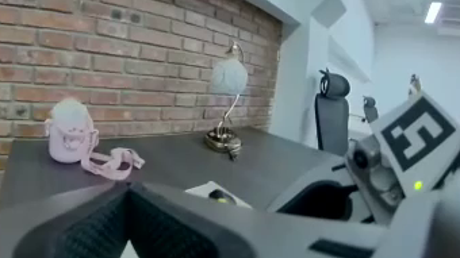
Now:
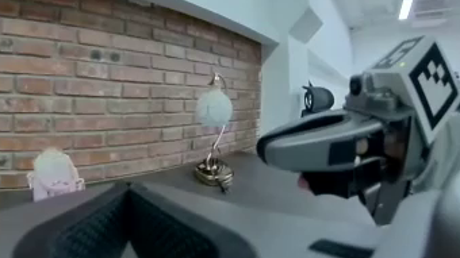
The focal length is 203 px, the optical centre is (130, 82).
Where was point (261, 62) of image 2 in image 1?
[281, 41]
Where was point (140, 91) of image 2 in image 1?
[157, 54]
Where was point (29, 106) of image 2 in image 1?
[49, 59]
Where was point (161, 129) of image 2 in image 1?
[175, 93]
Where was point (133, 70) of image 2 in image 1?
[152, 33]
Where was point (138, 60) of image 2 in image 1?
[158, 23]
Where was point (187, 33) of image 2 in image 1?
[208, 1]
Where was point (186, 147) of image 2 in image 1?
[197, 115]
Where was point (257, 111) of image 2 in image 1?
[272, 90]
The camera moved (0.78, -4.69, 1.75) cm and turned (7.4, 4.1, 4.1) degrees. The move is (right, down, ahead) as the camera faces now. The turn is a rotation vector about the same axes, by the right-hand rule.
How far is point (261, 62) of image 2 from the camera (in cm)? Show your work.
Match in image 1: (281, 41)
Lens distortion: too large to triangulate
Estimated depth ~ 121.6 cm
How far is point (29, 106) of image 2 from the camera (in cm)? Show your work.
Match in image 1: (49, 59)
Lens distortion: too large to triangulate
Estimated depth ~ 57.2 cm
